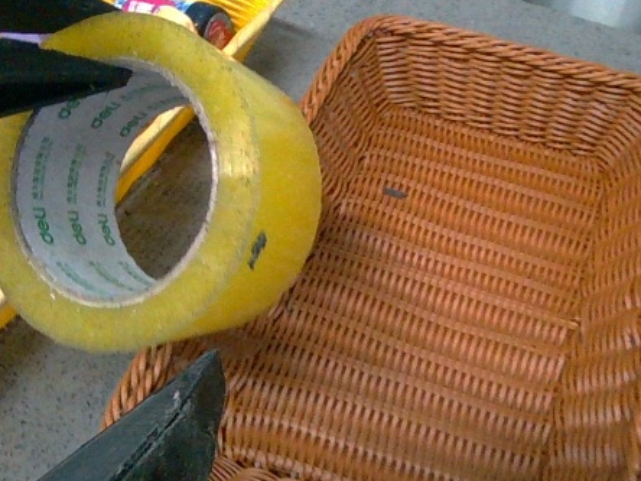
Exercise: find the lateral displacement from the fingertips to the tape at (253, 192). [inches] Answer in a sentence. The left/right gap between the gripper fingers and the tape at (253, 192) measures 2.1 inches to the left.
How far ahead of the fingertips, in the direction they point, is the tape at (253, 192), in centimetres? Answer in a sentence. The remaining forward travel before the fingers are even with the tape at (253, 192) is 7.8 centimetres.
